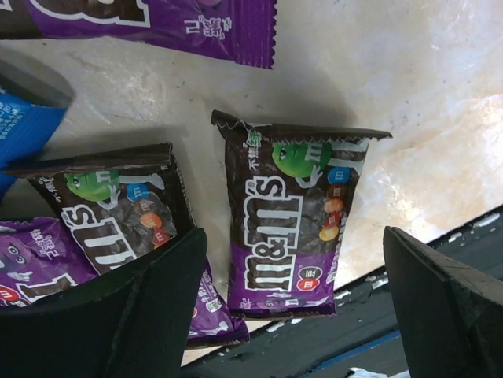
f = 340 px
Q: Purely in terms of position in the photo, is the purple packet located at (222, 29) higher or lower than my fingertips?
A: Higher
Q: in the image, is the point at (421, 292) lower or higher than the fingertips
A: Lower
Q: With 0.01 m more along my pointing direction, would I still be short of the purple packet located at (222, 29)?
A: Yep
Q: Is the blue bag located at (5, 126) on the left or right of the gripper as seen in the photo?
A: left
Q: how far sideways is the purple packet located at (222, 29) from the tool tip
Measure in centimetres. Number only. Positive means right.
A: -2.2
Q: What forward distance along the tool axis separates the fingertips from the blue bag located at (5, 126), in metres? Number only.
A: 0.005
